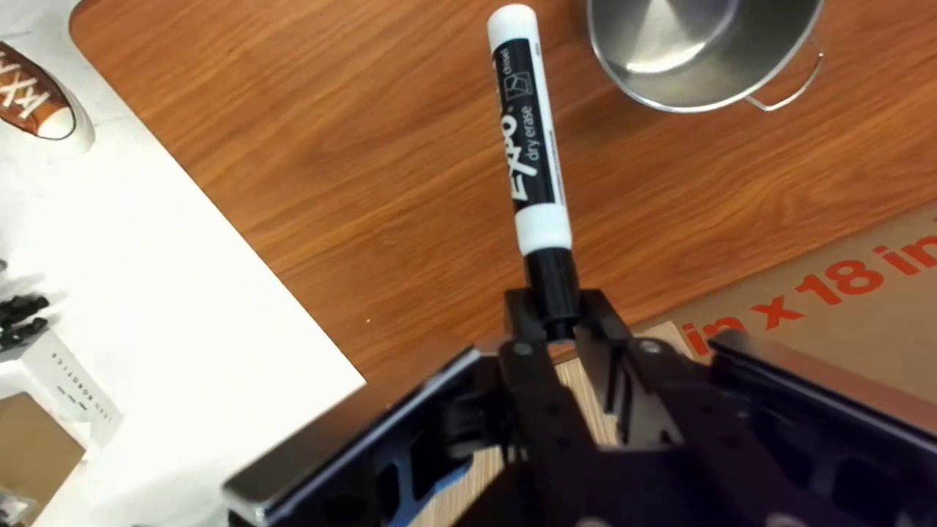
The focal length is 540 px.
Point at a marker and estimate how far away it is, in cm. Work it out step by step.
Pixel: (535, 178)
Edge pixels: (508, 176), (559, 168)
Size in pixels = sqrt((559 - 508)**2 + (176 - 168)**2) = 52 px
Actual size ~ 1.6 cm
Distance from the camera = focal length * actual size / size in pixels = 540 * 1.6 / 52 = 16.6 cm
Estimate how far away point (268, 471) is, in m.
0.09
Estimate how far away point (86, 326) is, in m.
1.22
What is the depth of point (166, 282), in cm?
116.3
